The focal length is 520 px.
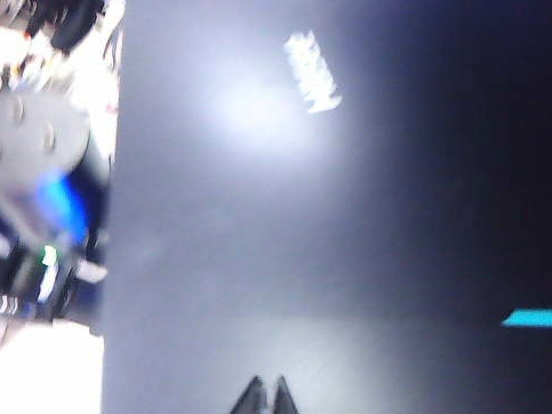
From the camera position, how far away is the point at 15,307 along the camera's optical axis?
0.519 m

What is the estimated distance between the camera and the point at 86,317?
1.824ft

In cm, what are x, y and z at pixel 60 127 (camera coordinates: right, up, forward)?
(-10.4, 3.9, 25.9)

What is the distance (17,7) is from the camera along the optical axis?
3635mm

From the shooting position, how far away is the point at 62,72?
11.283ft

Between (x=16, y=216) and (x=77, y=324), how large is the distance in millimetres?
310

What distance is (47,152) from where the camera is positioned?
0.253 meters

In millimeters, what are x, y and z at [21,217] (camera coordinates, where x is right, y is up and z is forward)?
(-130, -5, 278)

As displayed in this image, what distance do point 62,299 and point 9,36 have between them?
12.036 ft

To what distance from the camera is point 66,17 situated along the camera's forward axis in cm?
324.2

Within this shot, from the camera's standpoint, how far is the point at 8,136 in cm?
25.5

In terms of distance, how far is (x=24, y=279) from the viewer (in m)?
0.517
